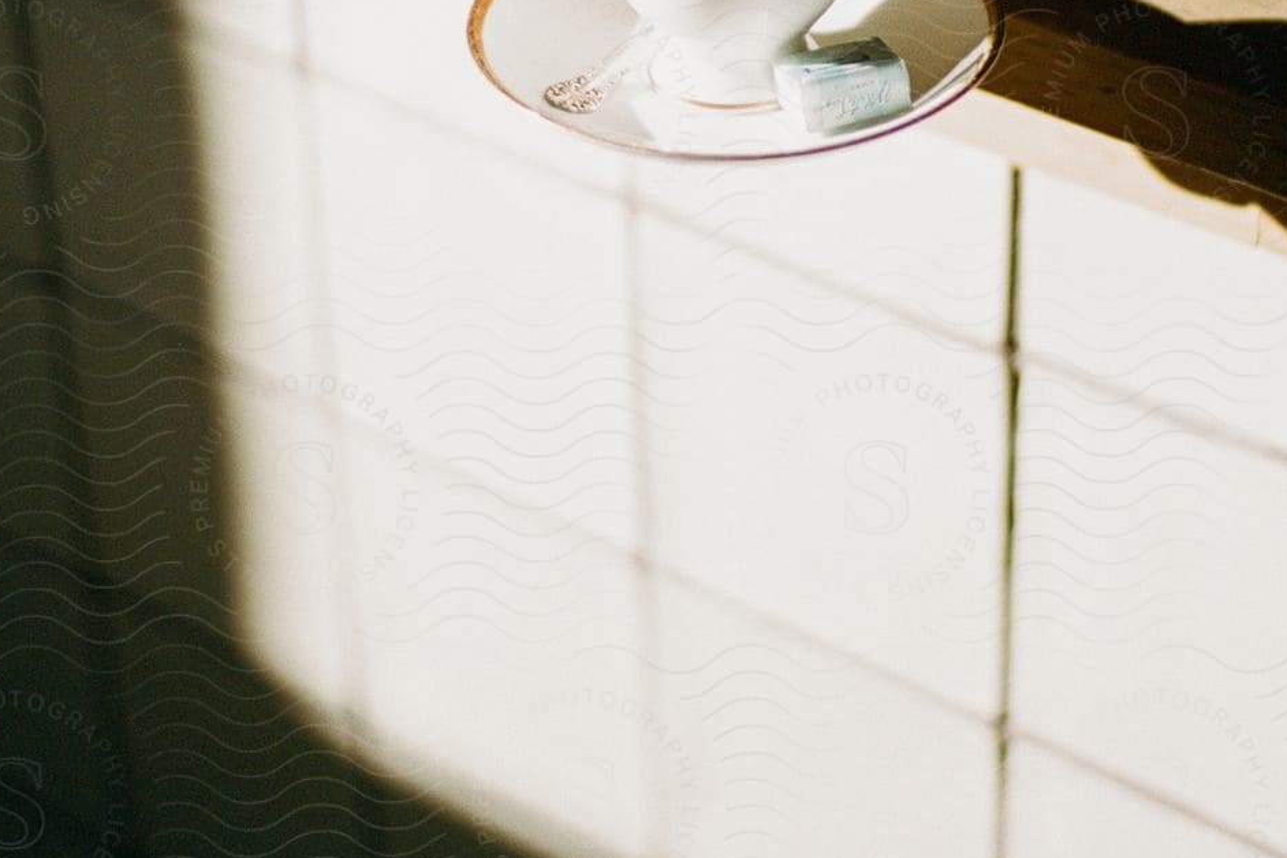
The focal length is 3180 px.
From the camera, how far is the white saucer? approximately 81.9 cm
